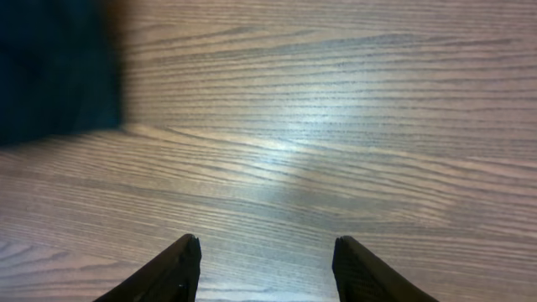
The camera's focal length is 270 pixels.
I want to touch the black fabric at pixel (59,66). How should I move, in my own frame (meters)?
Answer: 0.258 metres left, 0.026 metres up and 0.272 metres forward
